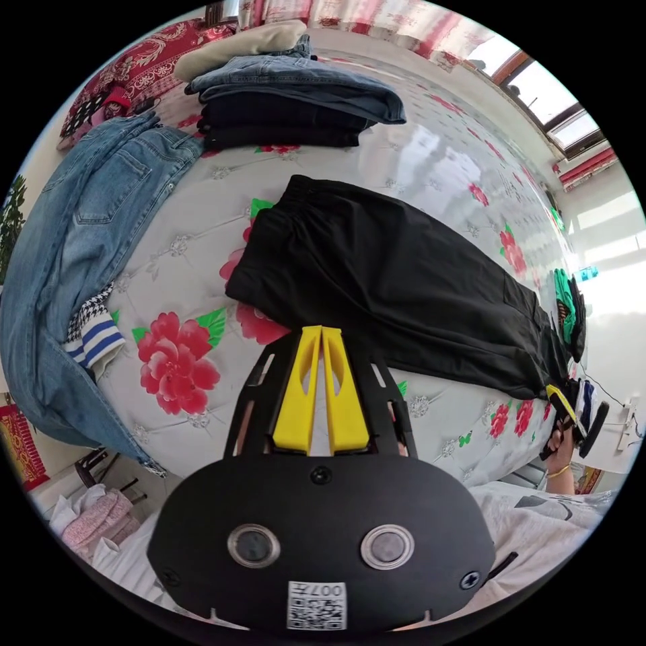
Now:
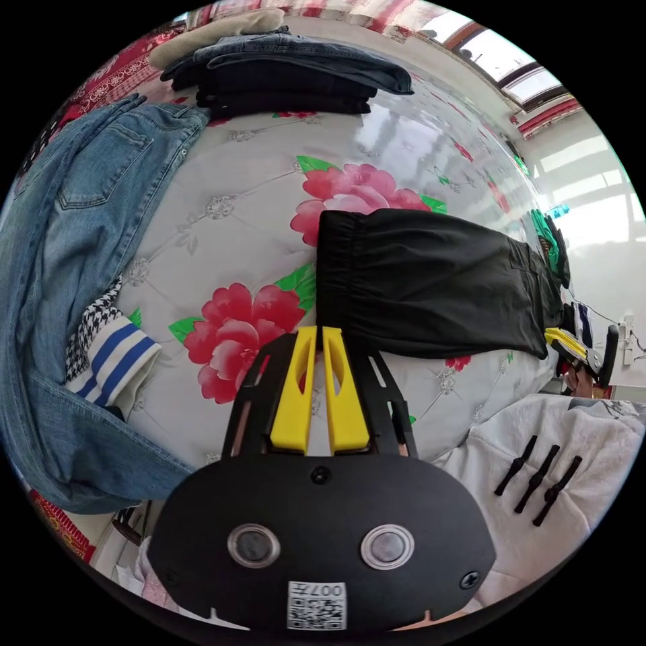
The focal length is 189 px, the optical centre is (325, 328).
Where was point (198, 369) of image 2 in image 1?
[141, 365]
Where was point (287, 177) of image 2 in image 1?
[235, 222]
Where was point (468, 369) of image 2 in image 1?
hidden
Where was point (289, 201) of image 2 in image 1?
[227, 247]
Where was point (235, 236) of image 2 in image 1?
[181, 274]
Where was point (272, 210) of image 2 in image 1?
[211, 255]
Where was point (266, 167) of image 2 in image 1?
[223, 210]
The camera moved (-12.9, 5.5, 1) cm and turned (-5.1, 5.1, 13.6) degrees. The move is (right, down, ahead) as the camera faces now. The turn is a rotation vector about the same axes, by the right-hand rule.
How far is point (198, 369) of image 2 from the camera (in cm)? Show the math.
In image 1: (141, 365)
Lens distortion: too large to triangulate
Estimated depth ≈ 15.9 cm
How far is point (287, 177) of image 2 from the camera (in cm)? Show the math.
In image 1: (235, 222)
Lens distortion: too large to triangulate
Estimated depth ≈ 18.5 cm
